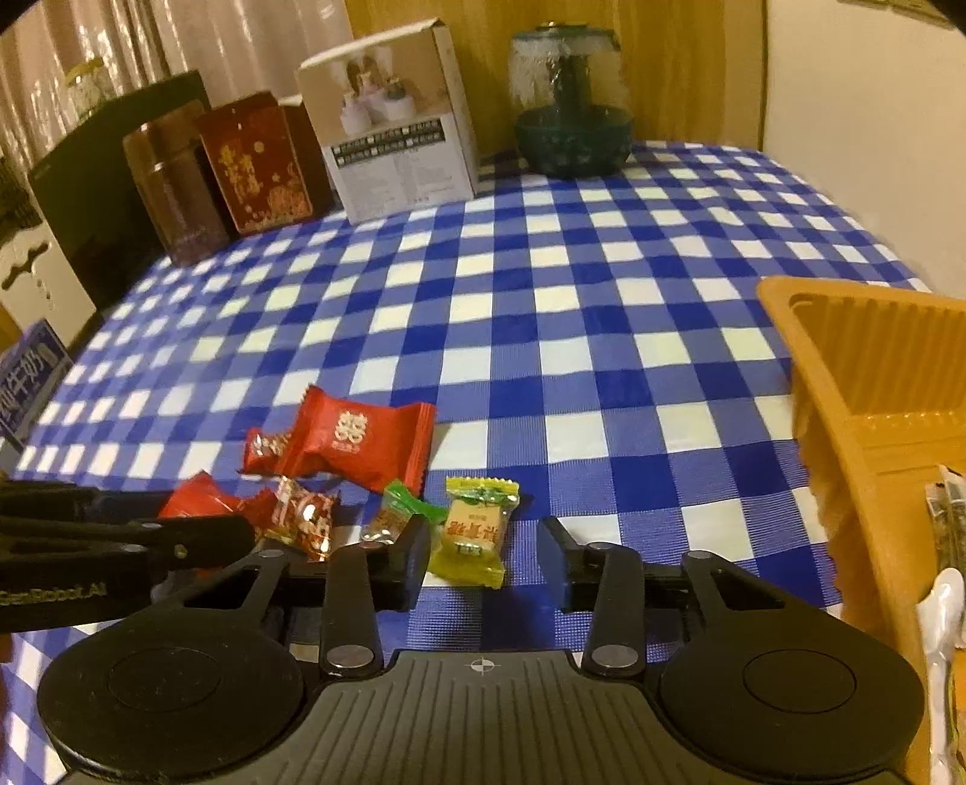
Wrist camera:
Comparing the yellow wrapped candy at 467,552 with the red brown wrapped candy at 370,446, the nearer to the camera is the yellow wrapped candy.
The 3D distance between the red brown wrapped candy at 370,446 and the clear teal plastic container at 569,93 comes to fifteen inches.
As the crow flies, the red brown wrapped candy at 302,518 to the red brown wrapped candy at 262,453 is two inches.
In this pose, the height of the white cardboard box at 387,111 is seven inches.
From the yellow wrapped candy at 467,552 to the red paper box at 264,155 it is eighteen inches.
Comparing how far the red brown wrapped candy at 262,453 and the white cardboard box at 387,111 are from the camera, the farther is the white cardboard box.
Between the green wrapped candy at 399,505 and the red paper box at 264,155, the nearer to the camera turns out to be the green wrapped candy.
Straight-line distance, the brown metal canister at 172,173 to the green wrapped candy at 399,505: nineteen inches.
